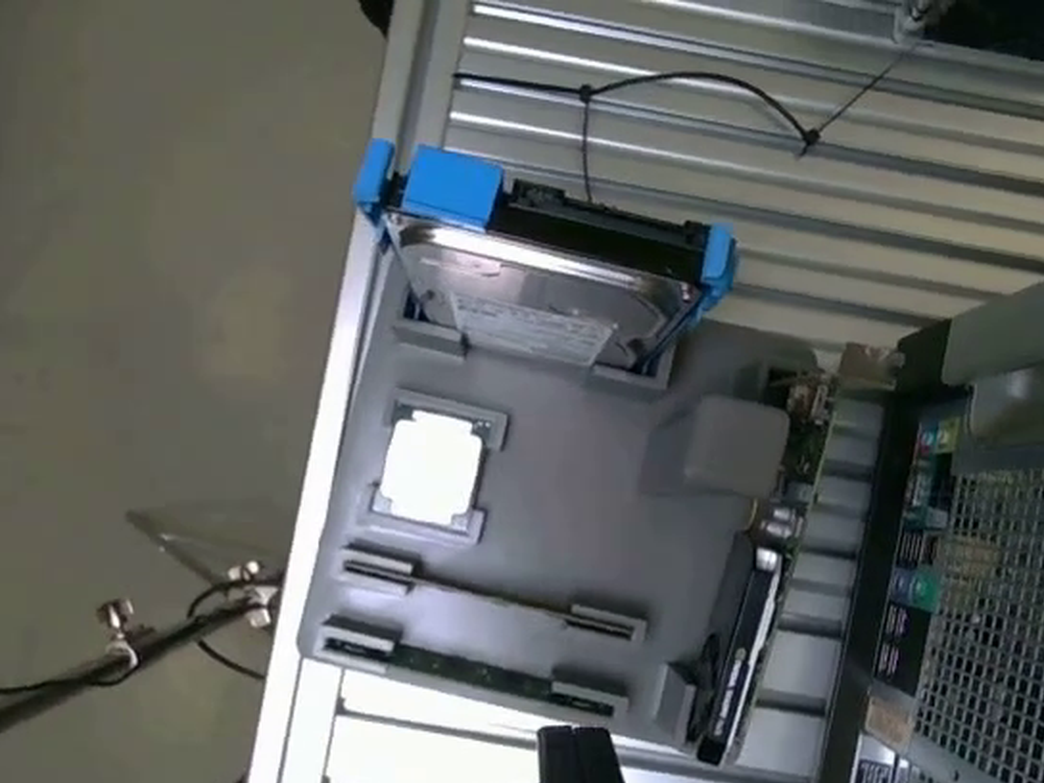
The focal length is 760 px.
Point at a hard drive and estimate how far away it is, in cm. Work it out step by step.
Location: (545, 277)
Opposite edges: (384, 228), (703, 314)
Apparent size = √((703 − 384)² + (314 − 228)²) = 330 px
Actual size ≈ 10.6 cm
Distance from the camera = focal length × actual size / apparent size = 760 × 10.6 / 330 = 24.4 cm
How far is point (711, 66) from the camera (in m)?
0.39
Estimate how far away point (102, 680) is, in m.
0.50
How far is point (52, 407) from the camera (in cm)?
121.1
